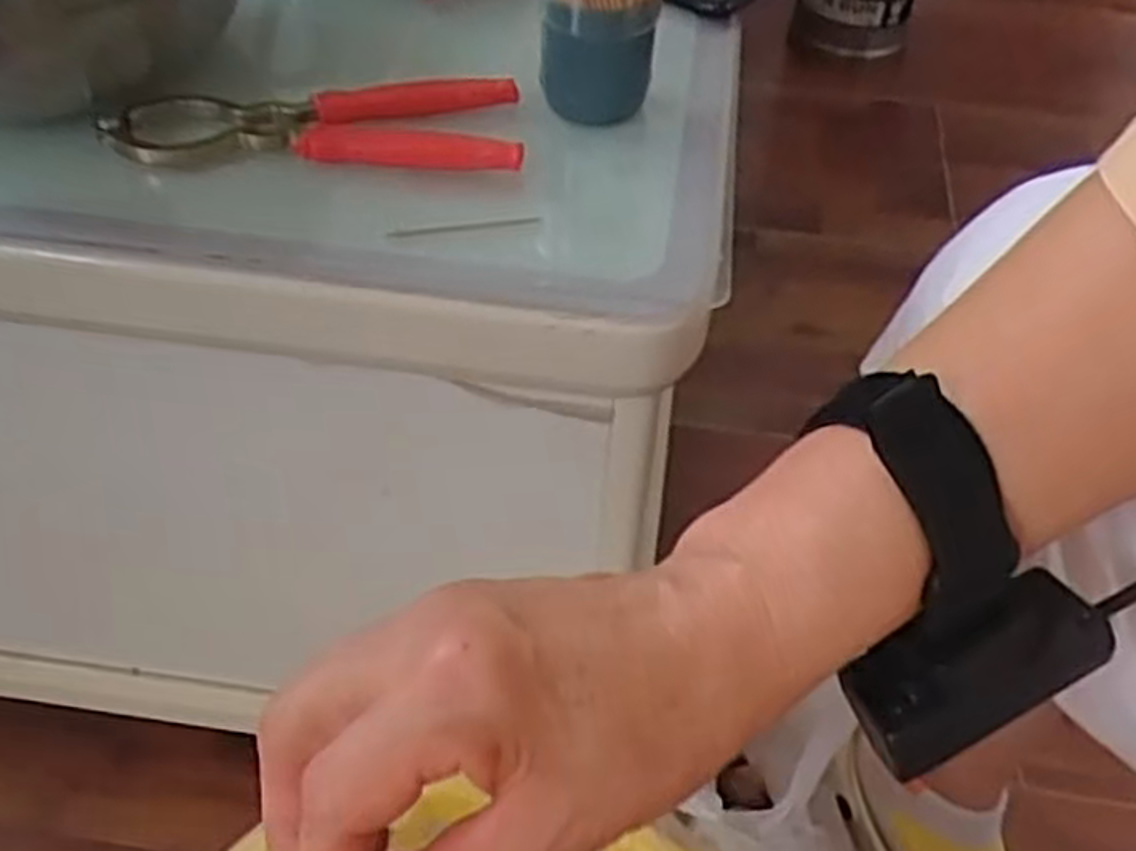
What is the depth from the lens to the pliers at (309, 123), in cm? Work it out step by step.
Edge pixels: (109, 142), (519, 142)
Real span across the view: about 16.6 cm
Span in the image = 519 - 109 = 410 px
Focal length: about 1070 px
Distance = focal length * real span / span in the image = 1070 * 16.6 / 410 = 43.3 cm
